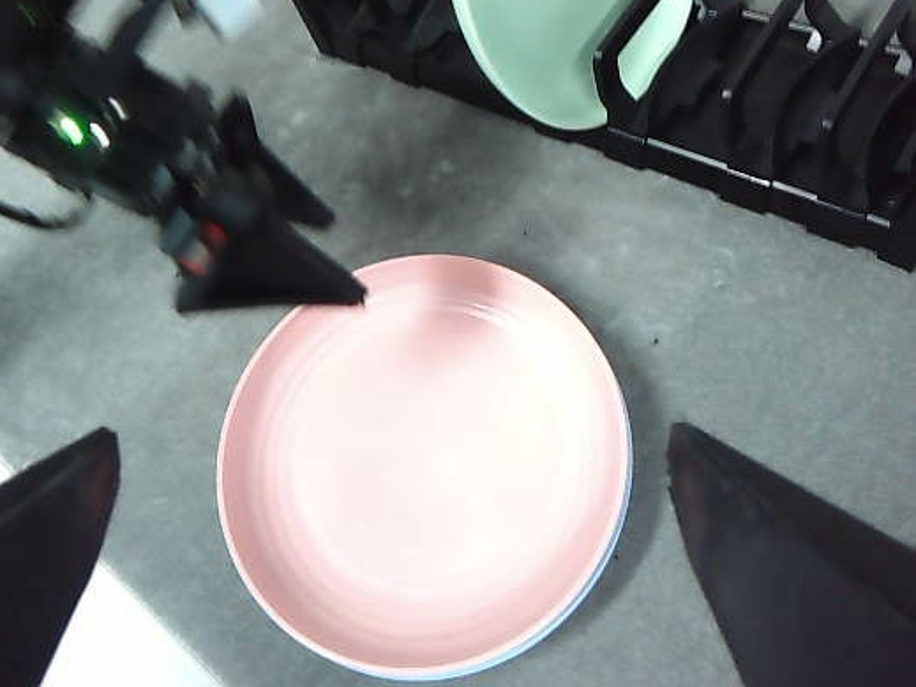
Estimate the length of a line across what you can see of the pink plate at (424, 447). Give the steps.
Actual span ≈ 19.9 cm
Edge pixels: (243, 581), (606, 361)
Span in the image = √((606 − 243)² + (581 − 361)²) = 424 px
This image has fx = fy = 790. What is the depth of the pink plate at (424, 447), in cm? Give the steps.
Distance from the camera = focal length × actual span / span in the image = 790 × 19.9 / 424 = 37.1 cm
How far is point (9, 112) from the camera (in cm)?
29.8
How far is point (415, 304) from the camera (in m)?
0.44
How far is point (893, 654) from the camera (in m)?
0.07
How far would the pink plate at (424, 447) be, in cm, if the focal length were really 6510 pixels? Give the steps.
Distance from the camera = focal length × actual span / span in the image = 6510 × 19.9 / 424 = 305.5 cm
